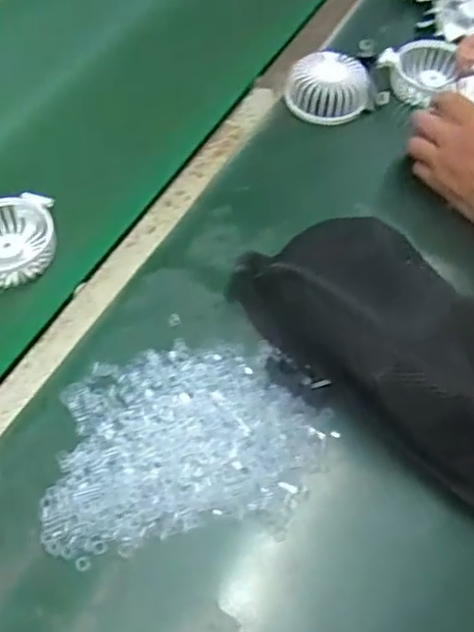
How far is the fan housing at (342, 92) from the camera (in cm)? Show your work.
Endpoints: (283, 92), (389, 92)
Actual span ≈ 11.4 cm
Span in pixels = 389 − 283 = 106 px
Focal length ≈ 610 px
Distance from the camera = focal length × actual span / span in pixels = 610 × 11.4 / 106 = 65.6 cm
